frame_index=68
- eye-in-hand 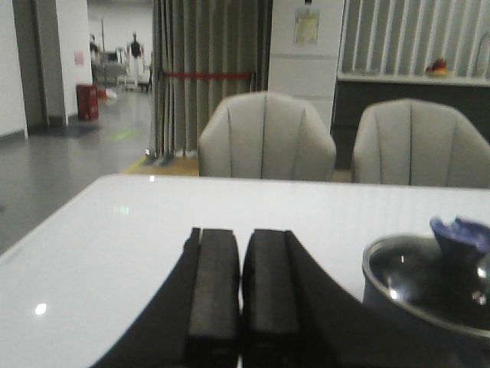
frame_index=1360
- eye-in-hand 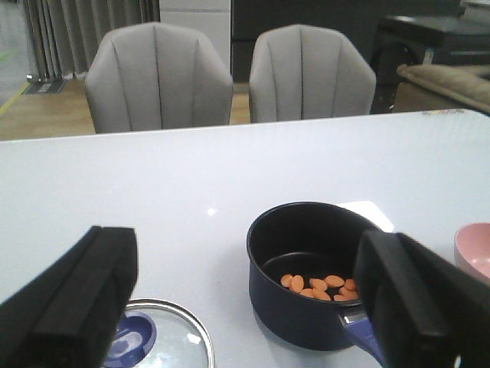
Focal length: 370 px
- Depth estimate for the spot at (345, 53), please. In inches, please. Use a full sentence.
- From where the picture was taken, the spot at (345, 53) is about 54.8 in away.
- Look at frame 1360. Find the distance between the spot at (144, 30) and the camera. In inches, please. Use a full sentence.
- The camera is separated from the spot at (144, 30) by 51.8 in.
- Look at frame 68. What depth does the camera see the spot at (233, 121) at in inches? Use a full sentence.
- In camera coordinates, the spot at (233, 121) has a depth of 53.5 in.
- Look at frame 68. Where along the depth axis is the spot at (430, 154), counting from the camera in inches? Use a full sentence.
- The camera sees the spot at (430, 154) at a depth of 52.9 in.
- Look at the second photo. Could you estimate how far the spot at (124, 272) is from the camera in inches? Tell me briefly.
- The spot at (124, 272) sits 3.6 in from the camera.
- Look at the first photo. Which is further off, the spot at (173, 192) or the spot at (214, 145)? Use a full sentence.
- Between the spot at (173, 192) and the spot at (214, 145), the one lying at greater depth is the spot at (214, 145).
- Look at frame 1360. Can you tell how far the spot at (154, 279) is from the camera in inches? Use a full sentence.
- From the lens, the spot at (154, 279) is about 19.5 in away.
